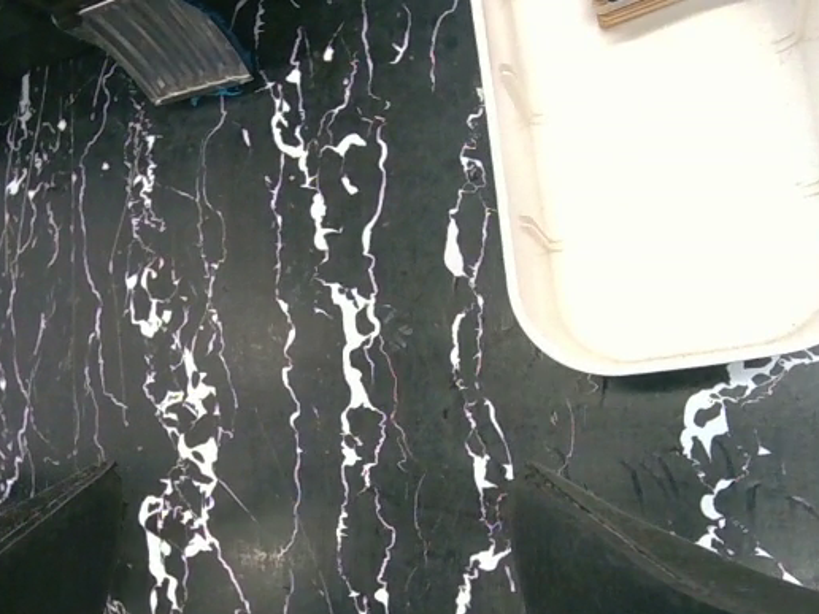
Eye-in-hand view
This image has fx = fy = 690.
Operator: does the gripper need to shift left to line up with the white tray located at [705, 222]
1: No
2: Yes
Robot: 1
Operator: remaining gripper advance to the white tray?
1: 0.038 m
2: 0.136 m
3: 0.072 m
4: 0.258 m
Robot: 2
